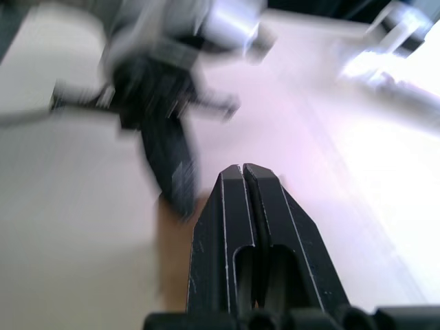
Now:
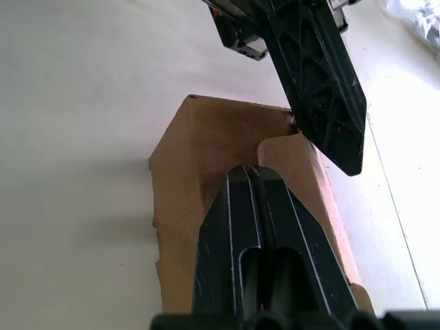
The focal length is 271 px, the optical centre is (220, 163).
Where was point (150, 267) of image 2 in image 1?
out of view
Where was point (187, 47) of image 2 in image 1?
hidden
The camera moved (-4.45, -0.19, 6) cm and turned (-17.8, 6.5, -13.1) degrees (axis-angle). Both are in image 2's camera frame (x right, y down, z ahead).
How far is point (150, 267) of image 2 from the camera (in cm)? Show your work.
Match in image 1: out of view, so can't triangulate
Depth by eye ~ 12.7 cm
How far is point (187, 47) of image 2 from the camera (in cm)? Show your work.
Match in image 1: hidden, so can't triangulate
Depth by eye ~ 18.6 cm
